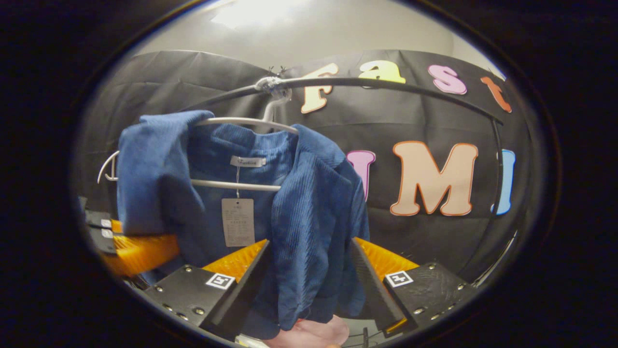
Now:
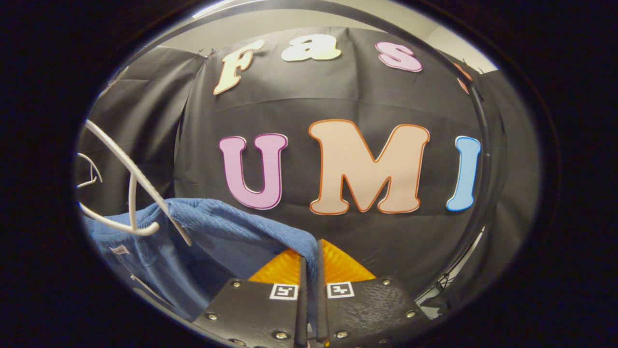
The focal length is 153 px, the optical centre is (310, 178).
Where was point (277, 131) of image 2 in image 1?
[366, 149]
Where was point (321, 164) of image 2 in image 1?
[402, 175]
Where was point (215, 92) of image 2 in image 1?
[303, 111]
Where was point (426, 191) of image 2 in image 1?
[476, 197]
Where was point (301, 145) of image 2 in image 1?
[385, 160]
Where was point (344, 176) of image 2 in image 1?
[417, 184]
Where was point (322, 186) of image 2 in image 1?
[401, 192]
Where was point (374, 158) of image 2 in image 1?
[439, 171]
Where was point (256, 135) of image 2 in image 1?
[348, 151]
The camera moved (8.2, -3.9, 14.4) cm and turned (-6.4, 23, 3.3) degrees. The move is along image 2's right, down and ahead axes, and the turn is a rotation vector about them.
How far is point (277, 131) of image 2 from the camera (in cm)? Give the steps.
Same point in image 1: (366, 149)
Lens distortion: too large to triangulate
Depth ≈ 44.0 cm
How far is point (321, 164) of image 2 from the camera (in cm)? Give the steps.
Same point in image 1: (402, 175)
Lens distortion: too large to triangulate
Depth ≈ 41.2 cm
